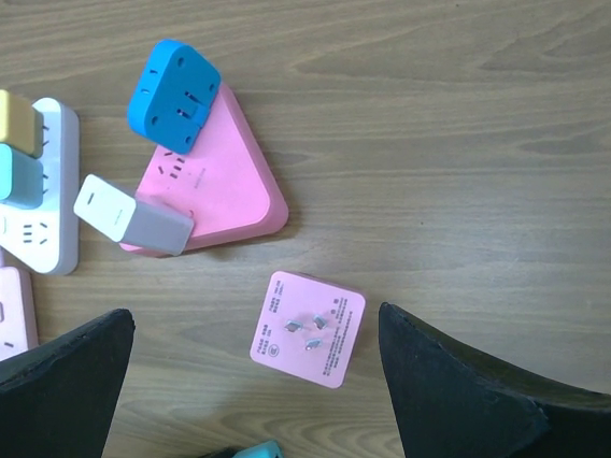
In standard pixel coordinates, does the glossy pink triangular socket block at <222, 183> have a smaller x-coordinate than the teal USB plug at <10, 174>?
=> No.
Suppose the glossy pink triangular socket block at <222, 183> is pushed on its right side, camera view. Does it slide toward the teal USB plug?
=> Yes.
